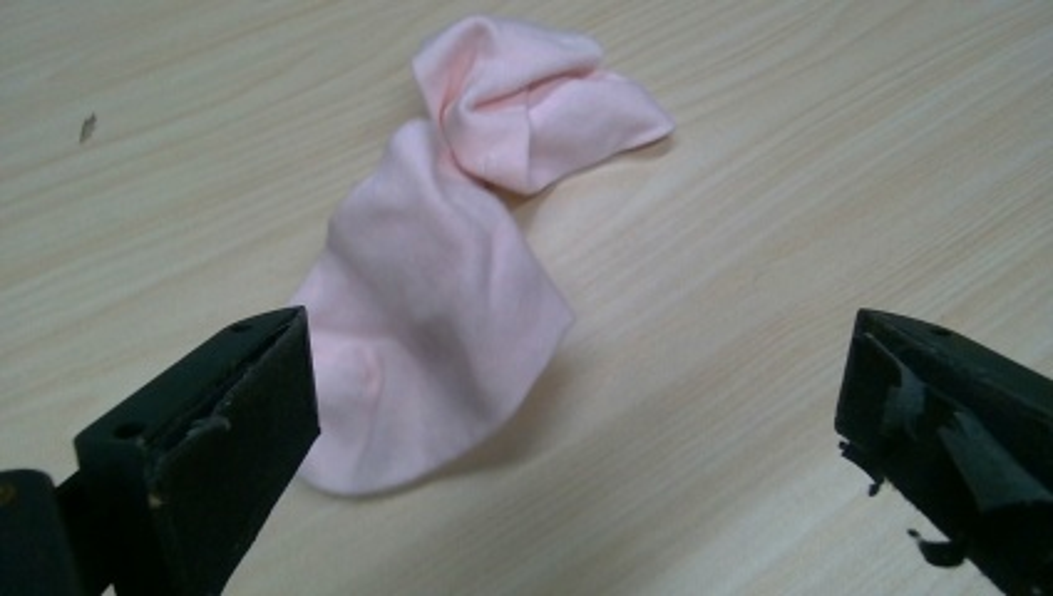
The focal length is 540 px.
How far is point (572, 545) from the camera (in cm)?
15.2
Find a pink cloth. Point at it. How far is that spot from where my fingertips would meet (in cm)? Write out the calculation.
Where the fingertips would meet: pixel (575, 329), depth ≈ 11.2 cm
Pink cloth: pixel (428, 296), depth ≈ 15.2 cm
Ahead = object depth - fingertip depth = 15.2 - 11.2 = 4.0 cm
Right of the fingertips ≈ -3.8 cm
Down from the fingertips ≈ -0.7 cm
Total distance = √(ahead² + right² + down²) = √(4.0² + (-3.8)² + (-0.7)²) = 5.6 cm
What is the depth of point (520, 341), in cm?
14.8
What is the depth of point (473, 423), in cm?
15.2
